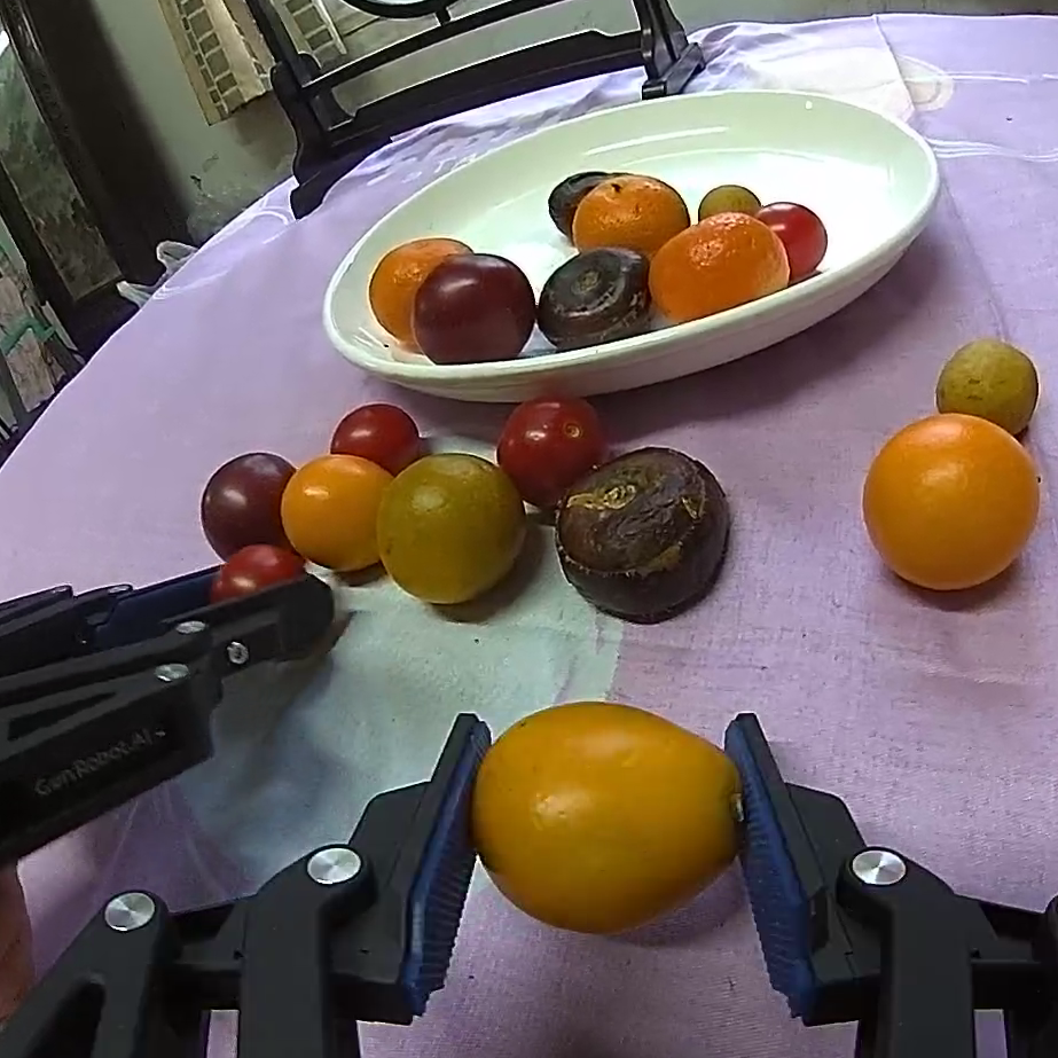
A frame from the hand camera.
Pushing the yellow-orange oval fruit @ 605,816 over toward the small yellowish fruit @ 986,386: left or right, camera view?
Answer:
right
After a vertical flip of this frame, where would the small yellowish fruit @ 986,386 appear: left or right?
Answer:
right
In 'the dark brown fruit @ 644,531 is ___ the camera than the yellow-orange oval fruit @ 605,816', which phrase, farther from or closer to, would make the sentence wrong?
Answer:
closer to
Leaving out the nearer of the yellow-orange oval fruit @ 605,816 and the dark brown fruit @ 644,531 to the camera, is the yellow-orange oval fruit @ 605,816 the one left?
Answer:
no
